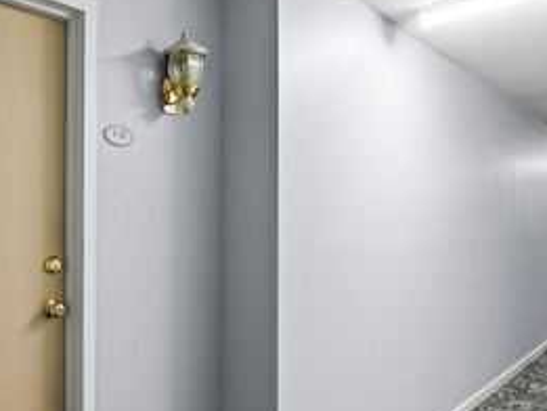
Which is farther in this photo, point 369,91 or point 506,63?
point 506,63

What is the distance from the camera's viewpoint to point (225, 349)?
2139 mm

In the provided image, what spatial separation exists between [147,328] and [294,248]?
658 mm

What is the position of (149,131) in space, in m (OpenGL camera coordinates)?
(-0.49, 0.28, -1.89)

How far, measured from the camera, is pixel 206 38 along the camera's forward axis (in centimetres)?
214

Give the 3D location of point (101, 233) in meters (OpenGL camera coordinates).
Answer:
(-0.62, -0.10, -1.72)

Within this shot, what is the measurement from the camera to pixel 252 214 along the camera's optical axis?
205 centimetres

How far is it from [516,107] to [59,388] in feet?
14.9

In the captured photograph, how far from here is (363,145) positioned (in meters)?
2.55

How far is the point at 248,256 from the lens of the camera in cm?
207

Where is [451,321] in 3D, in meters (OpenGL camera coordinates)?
(1.10, -0.76, -3.49)

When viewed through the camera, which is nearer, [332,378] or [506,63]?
[332,378]

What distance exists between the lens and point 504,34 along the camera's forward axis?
10.1ft

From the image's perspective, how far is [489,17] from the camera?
2.85 m

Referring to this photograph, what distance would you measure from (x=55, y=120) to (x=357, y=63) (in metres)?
1.47

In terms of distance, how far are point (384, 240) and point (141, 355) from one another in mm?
1416

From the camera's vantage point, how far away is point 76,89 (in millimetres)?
1676

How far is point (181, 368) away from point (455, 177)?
2.37 metres

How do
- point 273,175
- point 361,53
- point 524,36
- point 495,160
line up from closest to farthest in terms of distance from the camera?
point 273,175
point 361,53
point 524,36
point 495,160

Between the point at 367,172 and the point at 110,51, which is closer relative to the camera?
the point at 110,51

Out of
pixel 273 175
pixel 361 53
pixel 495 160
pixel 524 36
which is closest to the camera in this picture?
pixel 273 175

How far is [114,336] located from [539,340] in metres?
4.92

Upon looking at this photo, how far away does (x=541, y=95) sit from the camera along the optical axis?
459cm
